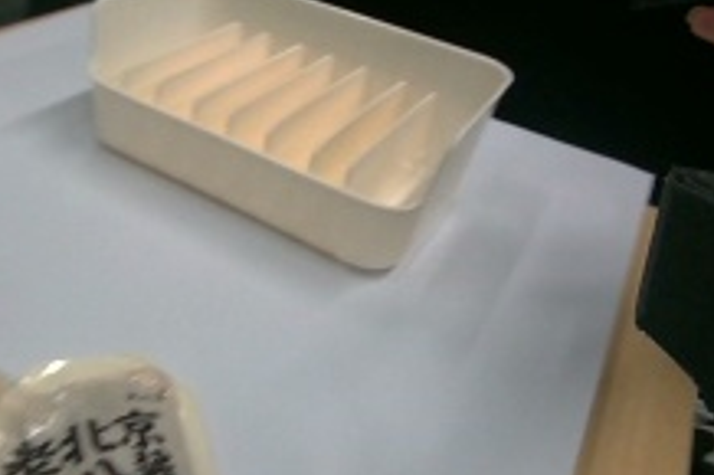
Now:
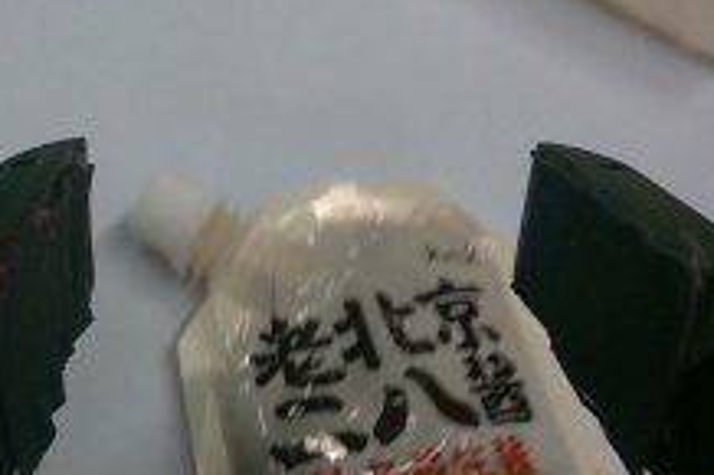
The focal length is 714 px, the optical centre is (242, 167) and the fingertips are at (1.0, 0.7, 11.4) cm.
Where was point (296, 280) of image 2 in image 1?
[40, 417]
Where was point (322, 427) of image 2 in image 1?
out of view
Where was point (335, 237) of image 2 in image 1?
[70, 389]
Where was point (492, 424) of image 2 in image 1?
out of view
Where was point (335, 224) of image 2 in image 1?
[71, 381]
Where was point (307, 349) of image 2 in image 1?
[41, 457]
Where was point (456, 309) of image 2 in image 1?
[138, 425]
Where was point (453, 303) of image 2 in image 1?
[137, 422]
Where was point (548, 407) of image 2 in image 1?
out of view
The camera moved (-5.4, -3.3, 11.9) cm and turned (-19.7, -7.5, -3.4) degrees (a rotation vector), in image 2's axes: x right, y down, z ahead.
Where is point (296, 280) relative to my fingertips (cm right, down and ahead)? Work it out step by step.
Same point in image 1: (40, 417)
Lens distortion: small
Without the rotation = (40, 417) rotated by (19.7, 7.5, 3.4) degrees = (140, 150)
Parallax in x = 140 - 296 = -156 px
Pixels from centre = 140 - 242 = -102 px
Depth = (focal length * move right - pixels from centre * move ahead) / parallax = (714 * (-5.4) - (-102) * 11.9) / (-156) = (-3855.6 - (-1213.8)) / (-156) = -2641.8 / (-156) = 16.9 cm
Right of the camera = (x - centre x) * depth / focal length = (296 - 242) * 16.9 / 714 = 1.3 cm
Down from the camera = (y - centre y) * depth / focal length = (280 - 167) * 16.9 / 714 = 2.7 cm
From the fingertips = (right, down, depth) - fingertips = (1.3, 2.7, 16.9) - (1.0, 0.7, 11.4) = (0.3, 2.0, 5.5) cm
Between the fingers? no
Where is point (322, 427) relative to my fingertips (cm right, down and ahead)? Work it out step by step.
Same point in image 1: out of view, so can't triangulate
Estimated depth ≈ 14.3 cm
Right of the camera = (x - centre x) * depth / focal length = (322 - 242) * 14.3 / 714 = 1.6 cm
Down from the camera = (y - centre y) * depth / focal length = (427 - 167) * 14.3 / 714 = 5.2 cm
From the fingertips = (right, down, depth) - fingertips = (1.6, 5.2, 14.3) - (1.0, 0.7, 11.4) = (0.6, 4.5, 2.9) cm
Between the fingers? no
